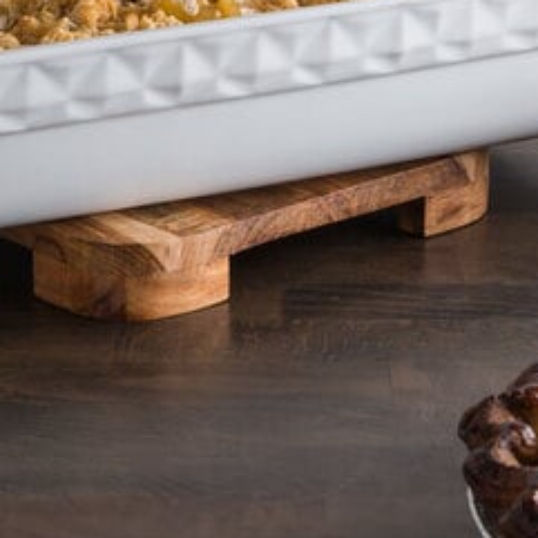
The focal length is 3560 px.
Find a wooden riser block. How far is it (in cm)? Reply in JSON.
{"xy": [226, 228], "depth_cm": 106.0}
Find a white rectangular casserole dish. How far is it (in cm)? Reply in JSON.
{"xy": [204, 65], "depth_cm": 103.0}
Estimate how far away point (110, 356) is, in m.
1.041
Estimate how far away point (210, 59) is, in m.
1.031
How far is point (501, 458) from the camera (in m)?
0.869
